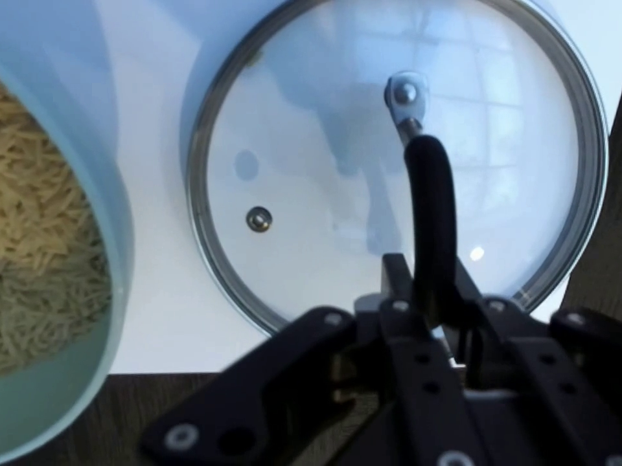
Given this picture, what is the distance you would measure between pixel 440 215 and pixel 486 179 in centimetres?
6.2

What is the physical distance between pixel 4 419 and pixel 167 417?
4.24 inches

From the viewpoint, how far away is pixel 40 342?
17.5 centimetres

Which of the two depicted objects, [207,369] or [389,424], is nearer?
[389,424]

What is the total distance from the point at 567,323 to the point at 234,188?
12.7 cm

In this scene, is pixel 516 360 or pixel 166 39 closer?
pixel 516 360

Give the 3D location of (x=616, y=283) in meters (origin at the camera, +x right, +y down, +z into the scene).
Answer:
(0.604, 0.101, 0.913)

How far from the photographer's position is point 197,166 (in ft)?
0.61

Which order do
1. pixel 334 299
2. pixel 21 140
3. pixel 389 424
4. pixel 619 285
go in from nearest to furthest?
pixel 389 424 → pixel 21 140 → pixel 334 299 → pixel 619 285

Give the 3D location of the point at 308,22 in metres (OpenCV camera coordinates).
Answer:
(-0.001, -0.073, 0.166)

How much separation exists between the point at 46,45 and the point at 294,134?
0.301 ft

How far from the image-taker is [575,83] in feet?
0.56

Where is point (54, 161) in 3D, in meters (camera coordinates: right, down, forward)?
(-0.079, -0.022, 0.151)

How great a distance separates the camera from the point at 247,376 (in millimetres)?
100

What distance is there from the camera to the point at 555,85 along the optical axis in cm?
17.1

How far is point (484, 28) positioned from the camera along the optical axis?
0.16 metres

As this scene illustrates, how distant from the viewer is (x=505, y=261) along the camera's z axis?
203 mm

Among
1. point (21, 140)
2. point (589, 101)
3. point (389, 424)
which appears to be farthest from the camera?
point (589, 101)

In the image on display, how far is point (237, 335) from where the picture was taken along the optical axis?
0.22 m

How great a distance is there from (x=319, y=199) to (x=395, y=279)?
58 millimetres

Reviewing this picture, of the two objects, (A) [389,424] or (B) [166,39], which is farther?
(B) [166,39]

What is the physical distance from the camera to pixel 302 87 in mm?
175

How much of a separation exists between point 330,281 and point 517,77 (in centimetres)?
10.9
